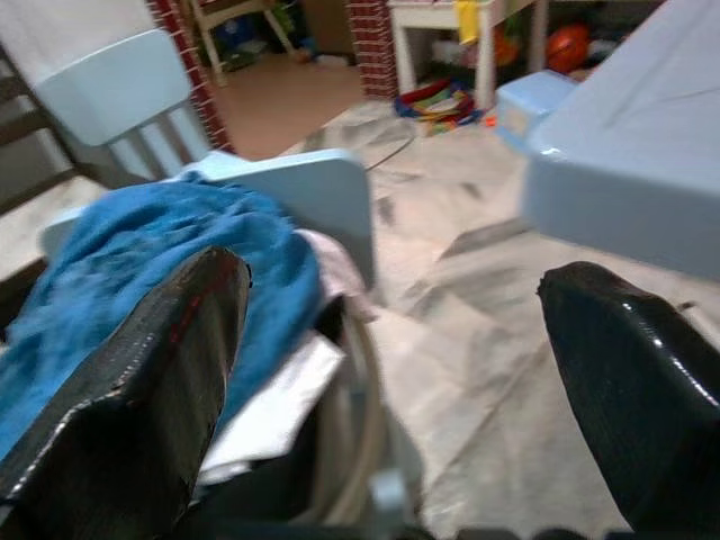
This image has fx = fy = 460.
deeper object, point (640, 514) vs point (26, 19): point (26, 19)
distance camera to point (590, 84): 22.7 centimetres
point (225, 190) camera distance: 40.2 centimetres
point (617, 375) to point (24, 21) dist: 142.0 centimetres
